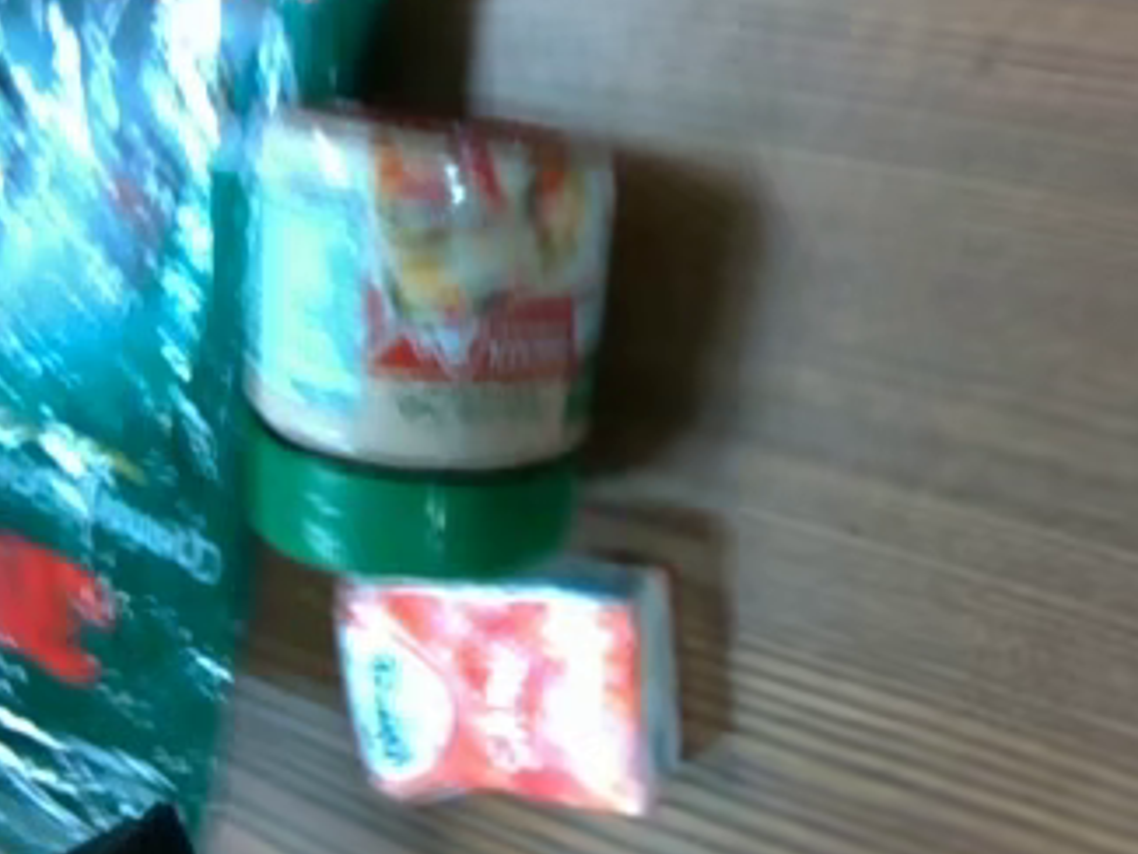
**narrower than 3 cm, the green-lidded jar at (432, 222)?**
nope

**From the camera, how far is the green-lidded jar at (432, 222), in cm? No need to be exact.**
20 cm

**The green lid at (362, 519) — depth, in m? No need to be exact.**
0.21 m

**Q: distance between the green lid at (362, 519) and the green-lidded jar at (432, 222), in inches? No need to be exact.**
2 in

